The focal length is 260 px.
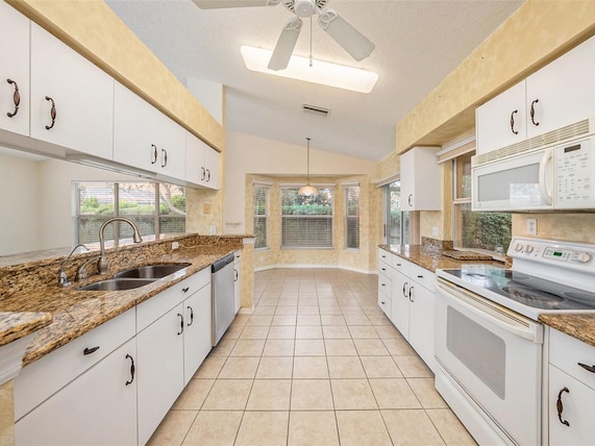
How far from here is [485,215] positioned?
99.5 inches

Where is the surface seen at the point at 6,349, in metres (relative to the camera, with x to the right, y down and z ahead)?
(-0.56, 0.25, 0.53)

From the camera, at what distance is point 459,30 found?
173 cm

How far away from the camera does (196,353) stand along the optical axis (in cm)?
205

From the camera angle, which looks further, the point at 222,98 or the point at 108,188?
the point at 108,188

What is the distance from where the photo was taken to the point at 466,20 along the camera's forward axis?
1.64 metres

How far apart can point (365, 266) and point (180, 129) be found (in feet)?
14.8

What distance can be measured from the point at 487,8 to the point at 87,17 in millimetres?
2239

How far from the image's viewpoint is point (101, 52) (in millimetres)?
1500

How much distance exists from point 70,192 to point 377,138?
6.25 metres

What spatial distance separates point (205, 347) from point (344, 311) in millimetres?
1903

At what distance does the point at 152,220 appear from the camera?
585 centimetres

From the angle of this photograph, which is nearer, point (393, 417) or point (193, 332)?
point (393, 417)

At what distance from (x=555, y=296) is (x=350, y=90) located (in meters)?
2.36

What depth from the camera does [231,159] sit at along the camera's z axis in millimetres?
5595

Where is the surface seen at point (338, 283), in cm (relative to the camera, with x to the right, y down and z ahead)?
(77, 113, 491)

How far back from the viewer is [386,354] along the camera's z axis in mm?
2404

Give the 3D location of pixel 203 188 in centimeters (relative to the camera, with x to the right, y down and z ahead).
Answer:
(-117, -44, 335)

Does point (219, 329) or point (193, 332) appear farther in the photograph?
point (219, 329)

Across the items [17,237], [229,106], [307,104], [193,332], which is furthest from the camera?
[17,237]

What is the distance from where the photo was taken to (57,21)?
1.24 metres

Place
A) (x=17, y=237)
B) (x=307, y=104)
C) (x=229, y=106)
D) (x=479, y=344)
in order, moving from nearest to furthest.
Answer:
(x=479, y=344) < (x=307, y=104) < (x=229, y=106) < (x=17, y=237)

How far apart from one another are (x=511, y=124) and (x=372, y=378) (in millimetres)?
2027
